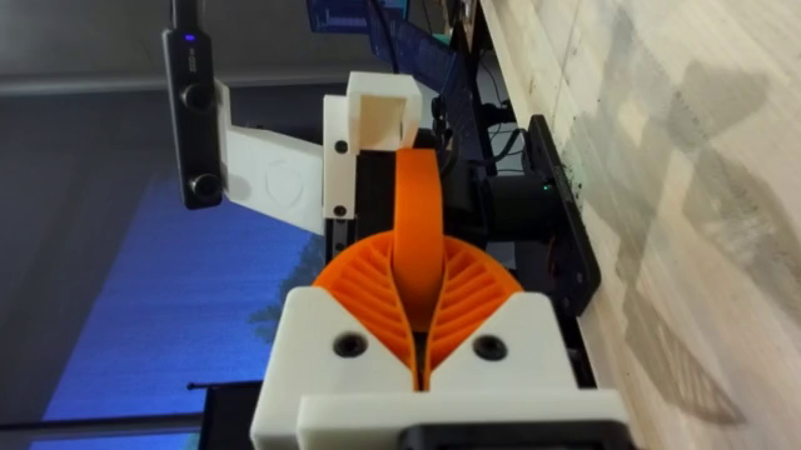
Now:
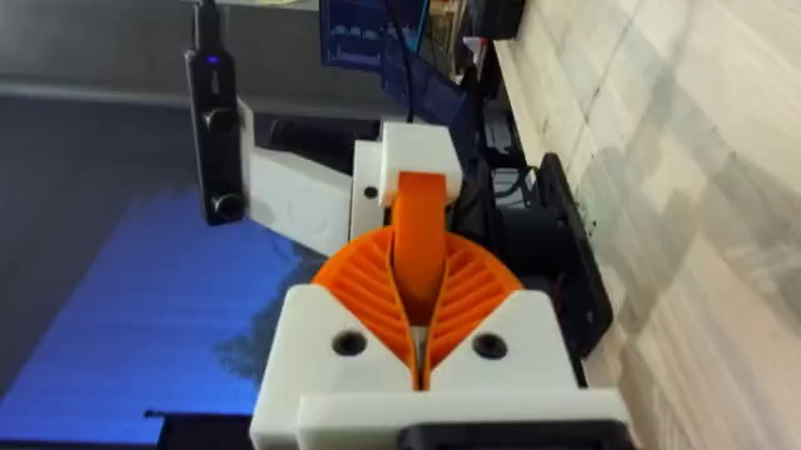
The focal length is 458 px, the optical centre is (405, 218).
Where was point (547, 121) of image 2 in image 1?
[532, 81]
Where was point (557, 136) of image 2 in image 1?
[542, 97]
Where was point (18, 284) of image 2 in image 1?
[52, 279]
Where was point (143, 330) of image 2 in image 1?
[175, 311]
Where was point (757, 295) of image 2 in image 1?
[720, 258]
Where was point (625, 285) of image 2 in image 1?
[610, 246]
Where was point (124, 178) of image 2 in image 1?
[134, 166]
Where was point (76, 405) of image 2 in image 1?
[125, 385]
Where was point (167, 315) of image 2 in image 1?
[195, 295]
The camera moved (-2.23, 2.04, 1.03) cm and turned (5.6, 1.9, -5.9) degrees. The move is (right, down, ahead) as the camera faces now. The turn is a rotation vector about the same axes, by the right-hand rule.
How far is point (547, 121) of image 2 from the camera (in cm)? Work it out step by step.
In image 1: (532, 81)
Lens distortion: small
With the camera's turn undone = (532, 81) rotated by (-5.6, -1.9, 5.9) degrees = (524, 142)
Parallax in x = 524 − 547 = -23 px
Pixels from centre = 524 − 405 = 119 px
Depth = (focal length × move right − pixels from centre × move ahead) / parallax = (458 × (-2.23) − 119 × 1.03) / (-23) = (-1021.34 − 122.57) / (-23) = -1143.91 / (-23) = 49.7 cm
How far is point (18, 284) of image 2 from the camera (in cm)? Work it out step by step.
In image 1: (52, 279)
Lens distortion: small
With the camera's turn undone = (52, 279) rotated by (-5.6, -1.9, 5.9) degrees = (15, 288)
Parallax in y = 288 − 284 = 4 px, too small to triangulate
Depth ≈ 196.8 cm
